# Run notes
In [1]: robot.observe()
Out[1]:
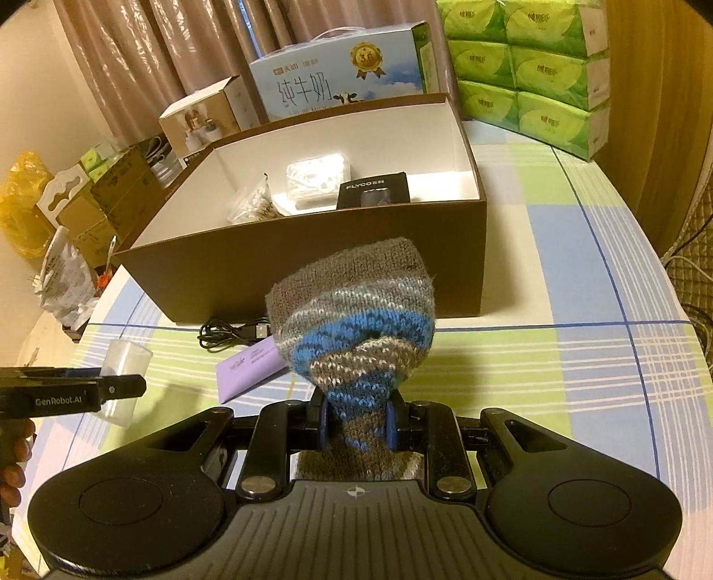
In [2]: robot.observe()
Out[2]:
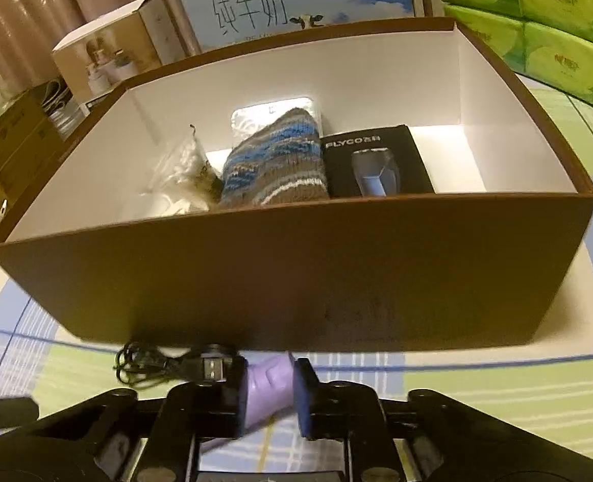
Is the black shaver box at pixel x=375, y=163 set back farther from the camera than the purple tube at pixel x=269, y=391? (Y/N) Y
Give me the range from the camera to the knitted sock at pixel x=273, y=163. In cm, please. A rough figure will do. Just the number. 26
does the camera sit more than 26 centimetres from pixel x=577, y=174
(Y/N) N
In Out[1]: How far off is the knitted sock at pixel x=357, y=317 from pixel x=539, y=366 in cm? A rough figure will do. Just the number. 20
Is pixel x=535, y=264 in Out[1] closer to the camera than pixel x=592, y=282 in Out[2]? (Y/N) N
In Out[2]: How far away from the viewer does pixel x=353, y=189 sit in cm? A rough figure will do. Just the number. 25
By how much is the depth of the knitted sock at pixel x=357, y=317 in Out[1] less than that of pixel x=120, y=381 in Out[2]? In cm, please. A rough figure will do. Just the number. 14
